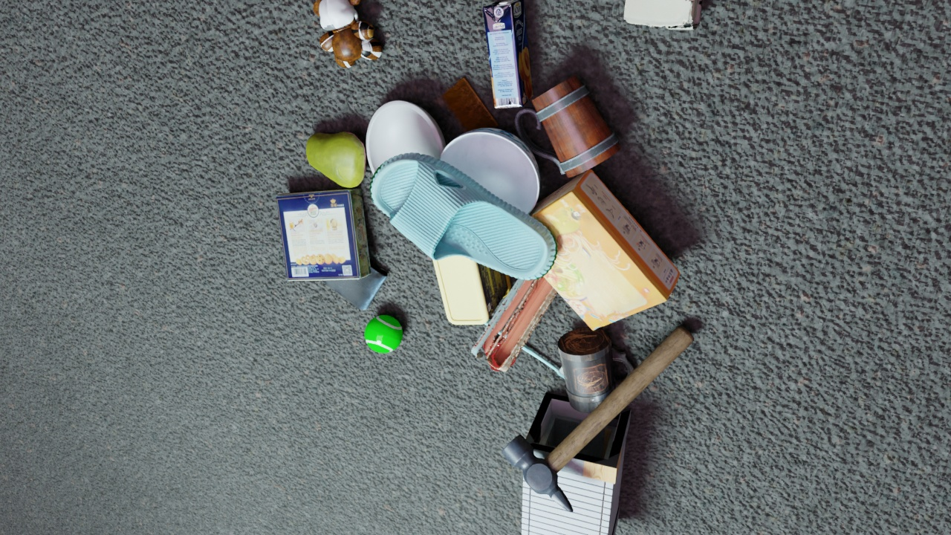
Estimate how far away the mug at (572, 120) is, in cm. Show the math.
Opposite edges: (542, 94), (588, 169)
Real size ~ 11.8 cm
Size in the image = sqrt((588 - 542)**2 + (169 - 94)**2) = 88 px
Focal length ~ 680 px
Distance = focal length * real size / size in the image = 680 * 11.8 / 88 = 91.2 cm
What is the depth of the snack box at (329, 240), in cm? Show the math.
Opposite edges: (281, 233), (367, 233)
Real size ~ 14.0 cm
Size in the image = 367 - 281 = 86 px
Distance = focal length * real size / size in the image = 680 * 14.0 / 86 = 110.7 cm
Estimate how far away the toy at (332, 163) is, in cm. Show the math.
Opposite edges: (307, 160), (366, 160)
Real size ~ 9.2 cm
Size in the image = 366 - 307 = 59 px
Distance = focal length * real size / size in the image = 680 * 9.2 / 59 = 106.0 cm
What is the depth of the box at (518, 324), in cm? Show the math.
Opposite edges: (544, 278), (490, 366)
Real size ~ 15.5 cm
Size in the image = sqrt((544 - 490)**2 + (366 - 278)**2) = 103 px
Distance = focal length * real size / size in the image = 680 * 15.5 / 103 = 102.3 cm
